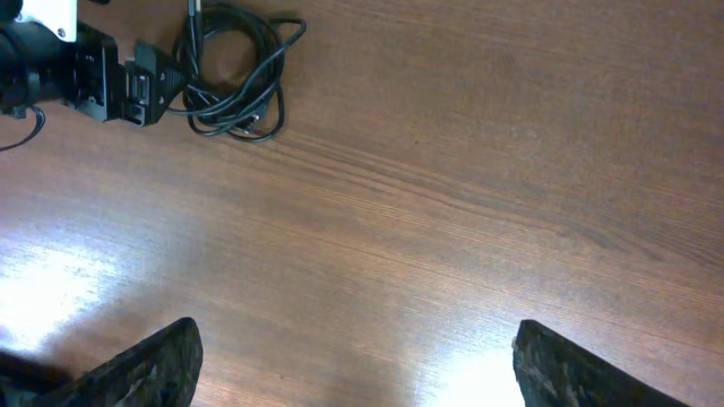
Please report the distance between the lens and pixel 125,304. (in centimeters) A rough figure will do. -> Somewhere near 43 cm.
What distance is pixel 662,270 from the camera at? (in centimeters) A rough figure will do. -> Approximately 37 cm.
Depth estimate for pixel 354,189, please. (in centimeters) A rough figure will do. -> 40 cm.
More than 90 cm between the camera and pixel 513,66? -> no
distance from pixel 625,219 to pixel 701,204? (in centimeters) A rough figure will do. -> It comes to 7 cm.
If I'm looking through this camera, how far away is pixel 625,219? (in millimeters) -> Roughly 368 mm from the viewpoint.
